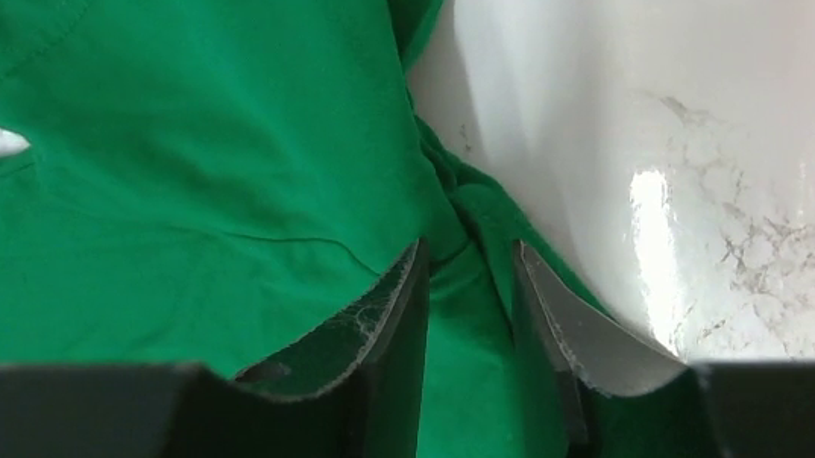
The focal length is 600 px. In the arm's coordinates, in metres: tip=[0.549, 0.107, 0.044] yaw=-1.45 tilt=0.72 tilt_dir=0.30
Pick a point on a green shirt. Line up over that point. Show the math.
Green shirt: pixel (190, 112)
Spot straight below the gripper: (476, 243)
Offset right in the image ≈ -0.085 m
Offset up in the image ≈ 0.036 m
Image right, in the arm's axes = (cos(yaw), sin(yaw)) = (cos(-1.45), sin(-1.45)) = (0.121, -0.993)
Image up, in the arm's axes = (-sin(yaw), cos(yaw)) = (0.993, 0.121)
Move = offset right × image right + offset up × image up = -0.085 × (0.121, -0.993) + 0.036 × (0.993, 0.121) = (0.025, 0.089) m
Target = tip + move = (0.549, 0.107) + (0.025, 0.089) = (0.574, 0.196) m
Distance to move = √(0.025² + 0.089²) = 0.092 m
Already lined up (within 0.02 m)? 0.092 ≥ 0.02, so no
